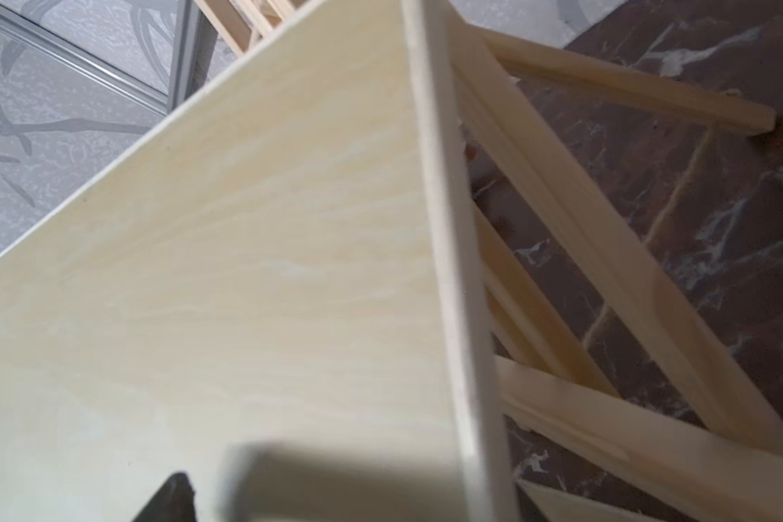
- Tell me how much farther the gripper must advance to line up with the wooden easel. Answer in a sentence.
- The along-axis distance from the fingertips to the wooden easel works out to 26 mm.
- Tell me how much farther the gripper must advance to line up with the top board at [239, 304]. Answer in a sentence.
- The along-axis distance from the fingertips to the top board at [239, 304] works out to 19 mm.
- the move, not forward, that aims the claw at the top board at [239, 304]? Answer in a sentence.
- To face the top board at [239, 304] head-on, the hand should translate 21 mm left and 30 mm up.
- Which way to the wooden easel from the tool tip, left or right? Answer in a sentence.
- Aligning the TCP with the wooden easel requires a shift to the right.
